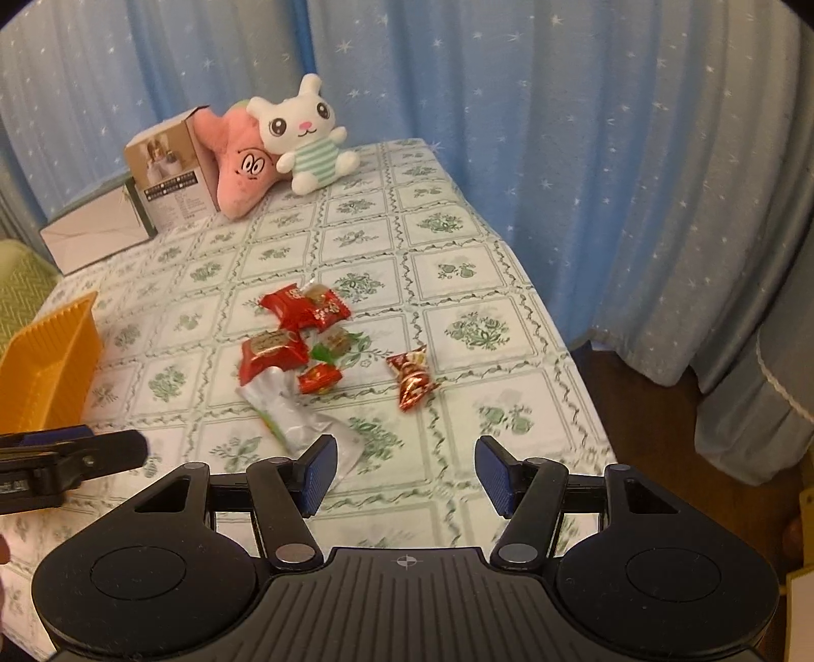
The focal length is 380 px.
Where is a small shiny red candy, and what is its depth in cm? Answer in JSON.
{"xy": [323, 376], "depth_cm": 29.0}
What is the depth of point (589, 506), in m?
0.083
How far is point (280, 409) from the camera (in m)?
0.273
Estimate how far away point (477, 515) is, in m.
0.224
